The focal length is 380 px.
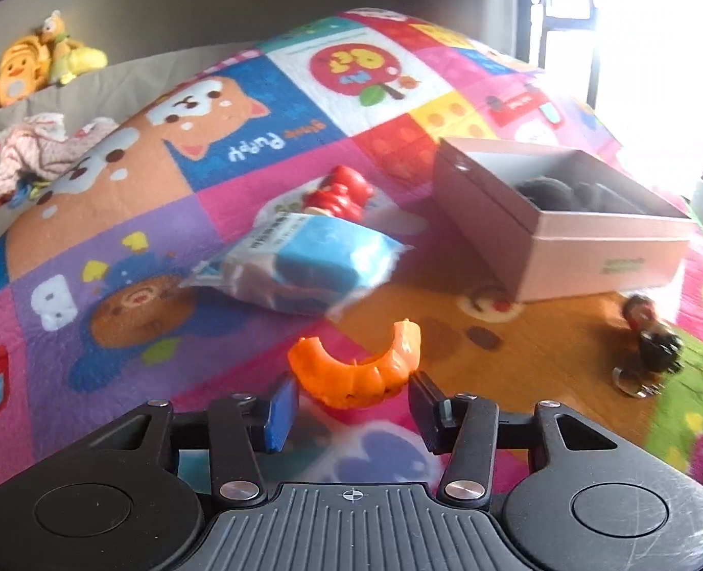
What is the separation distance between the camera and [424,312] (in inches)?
9.57

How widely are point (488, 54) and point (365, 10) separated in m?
0.250

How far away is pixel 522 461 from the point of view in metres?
0.148

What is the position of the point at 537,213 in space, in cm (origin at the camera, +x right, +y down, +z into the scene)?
(11.6, -4.5, 21.6)

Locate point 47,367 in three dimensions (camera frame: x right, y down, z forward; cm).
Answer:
(-20.4, 5.5, 19.3)

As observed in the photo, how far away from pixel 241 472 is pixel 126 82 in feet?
3.985

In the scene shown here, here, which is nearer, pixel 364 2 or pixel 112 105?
pixel 112 105

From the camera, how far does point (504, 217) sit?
0.836ft

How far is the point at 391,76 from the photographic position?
0.476m

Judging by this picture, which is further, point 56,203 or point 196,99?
point 196,99

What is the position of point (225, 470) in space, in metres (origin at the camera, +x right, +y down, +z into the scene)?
(-0.025, 0.037, 0.067)

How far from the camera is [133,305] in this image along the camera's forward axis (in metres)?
0.244

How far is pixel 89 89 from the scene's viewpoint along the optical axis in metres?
0.846

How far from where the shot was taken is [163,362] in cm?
20.1

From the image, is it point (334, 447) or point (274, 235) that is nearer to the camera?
point (334, 447)

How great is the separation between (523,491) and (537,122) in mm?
590

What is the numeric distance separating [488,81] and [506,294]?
0.417 m

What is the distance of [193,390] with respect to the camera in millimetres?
185

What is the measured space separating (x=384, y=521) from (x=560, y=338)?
0.690 feet

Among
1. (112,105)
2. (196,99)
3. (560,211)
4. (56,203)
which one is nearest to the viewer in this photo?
(560,211)

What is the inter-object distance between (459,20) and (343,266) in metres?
0.840

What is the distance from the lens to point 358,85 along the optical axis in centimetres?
46.1

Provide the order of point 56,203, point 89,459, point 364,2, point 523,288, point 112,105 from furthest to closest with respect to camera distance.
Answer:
point 364,2 > point 112,105 > point 56,203 > point 523,288 > point 89,459
